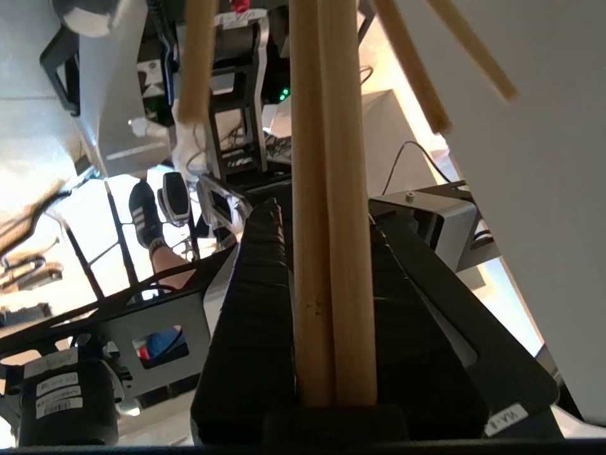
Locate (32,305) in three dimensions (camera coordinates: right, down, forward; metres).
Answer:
(-1.644, 0.473, 2.328)

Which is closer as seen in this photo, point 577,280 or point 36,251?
point 577,280

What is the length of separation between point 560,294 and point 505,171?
0.047 m

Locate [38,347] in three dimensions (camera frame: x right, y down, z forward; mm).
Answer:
(-256, 116, 371)

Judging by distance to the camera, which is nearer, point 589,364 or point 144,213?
point 589,364

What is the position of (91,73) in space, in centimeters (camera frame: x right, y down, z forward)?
(-33.2, -24.1, 61.3)

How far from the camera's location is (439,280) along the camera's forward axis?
0.436 metres

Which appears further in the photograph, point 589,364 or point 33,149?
point 33,149

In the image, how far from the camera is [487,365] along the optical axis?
14.12 inches

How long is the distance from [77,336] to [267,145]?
601 mm

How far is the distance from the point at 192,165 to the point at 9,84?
67.5cm

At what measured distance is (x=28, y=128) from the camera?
984 mm

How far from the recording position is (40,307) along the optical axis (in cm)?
234.8

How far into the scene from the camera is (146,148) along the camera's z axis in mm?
838

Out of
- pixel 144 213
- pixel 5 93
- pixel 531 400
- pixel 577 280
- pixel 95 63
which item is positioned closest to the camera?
pixel 577 280

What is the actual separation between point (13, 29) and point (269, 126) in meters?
0.540

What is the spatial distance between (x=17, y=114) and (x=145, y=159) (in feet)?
1.192

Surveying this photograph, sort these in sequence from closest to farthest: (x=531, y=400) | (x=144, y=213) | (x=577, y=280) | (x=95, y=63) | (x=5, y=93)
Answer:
(x=577, y=280) < (x=531, y=400) < (x=95, y=63) < (x=5, y=93) < (x=144, y=213)

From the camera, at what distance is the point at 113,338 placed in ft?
1.316

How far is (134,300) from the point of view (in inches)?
16.03

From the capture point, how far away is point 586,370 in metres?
0.148

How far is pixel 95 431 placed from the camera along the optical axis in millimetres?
351
